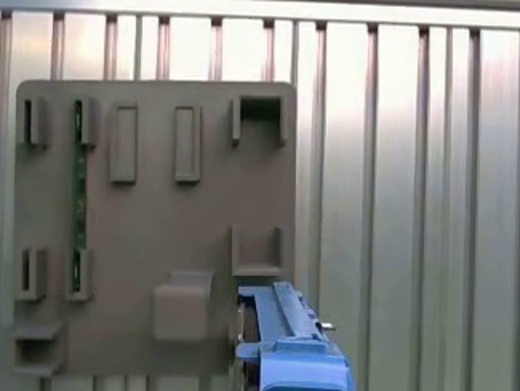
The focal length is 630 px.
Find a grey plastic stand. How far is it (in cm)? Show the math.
Position in the image: (157, 185)
Opposite edges: (155, 82), (155, 374)
Apparent size = 374 − 82 = 292 px
Physical size ≈ 21.5 cm
Depth = focal length × physical size ÷ apparent size = 630 × 21.5 ÷ 292 = 46.4 cm
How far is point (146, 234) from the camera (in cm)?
46.5
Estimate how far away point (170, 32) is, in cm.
47.8
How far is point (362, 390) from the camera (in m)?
0.479
